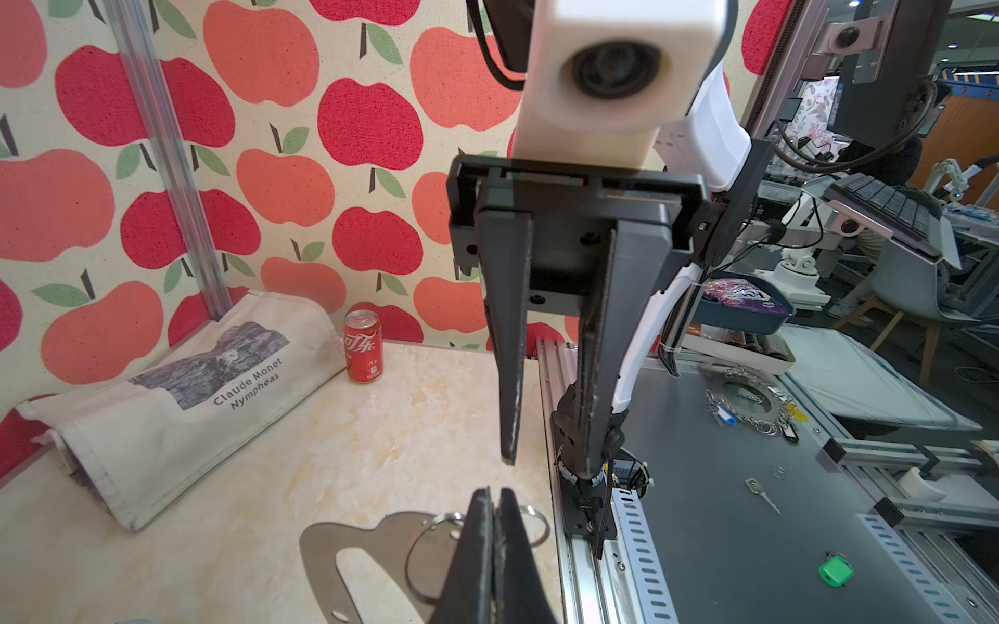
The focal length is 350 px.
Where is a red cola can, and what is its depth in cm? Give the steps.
Pixel: (364, 346)
Edges: (360, 309), (364, 383)
Apparent size = sqrt((364 - 360)**2 + (383 - 309)**2) = 74 px
Actual size ~ 12.8 cm
Distance from the camera = focal length * actual size / apparent size = 350 * 12.8 / 74 = 60.5 cm
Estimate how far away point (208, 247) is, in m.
0.737
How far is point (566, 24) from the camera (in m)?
0.067
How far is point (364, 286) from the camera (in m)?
0.769
